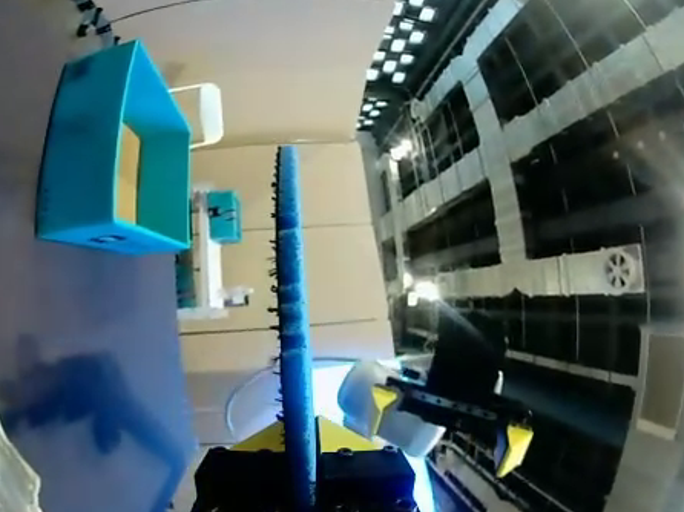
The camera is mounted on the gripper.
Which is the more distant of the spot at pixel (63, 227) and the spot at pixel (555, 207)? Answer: The spot at pixel (555, 207)
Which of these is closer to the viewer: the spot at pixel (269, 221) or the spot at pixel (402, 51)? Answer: The spot at pixel (269, 221)
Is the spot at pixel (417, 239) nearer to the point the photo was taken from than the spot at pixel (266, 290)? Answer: No
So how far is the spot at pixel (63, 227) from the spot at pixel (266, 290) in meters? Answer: 2.06 meters
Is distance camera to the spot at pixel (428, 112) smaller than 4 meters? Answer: No
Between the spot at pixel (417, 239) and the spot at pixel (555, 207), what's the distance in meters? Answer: 3.19 meters
